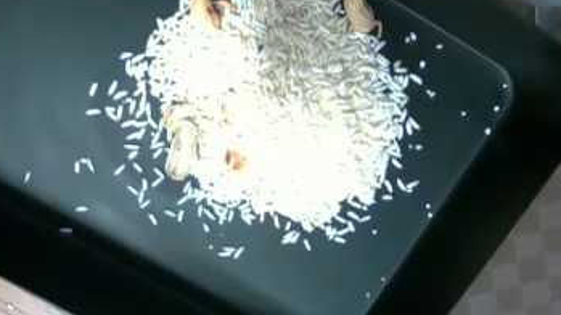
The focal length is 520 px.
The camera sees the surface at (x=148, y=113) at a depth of 22.9 cm.
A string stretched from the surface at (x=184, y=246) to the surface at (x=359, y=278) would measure 8.5 cm.
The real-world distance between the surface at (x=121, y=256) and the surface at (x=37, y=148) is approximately 6.3 cm.
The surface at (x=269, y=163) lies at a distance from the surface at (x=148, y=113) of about 5.8 cm.
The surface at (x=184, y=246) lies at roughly 24.4 cm from the camera.
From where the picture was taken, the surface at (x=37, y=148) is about 23.1 cm away.
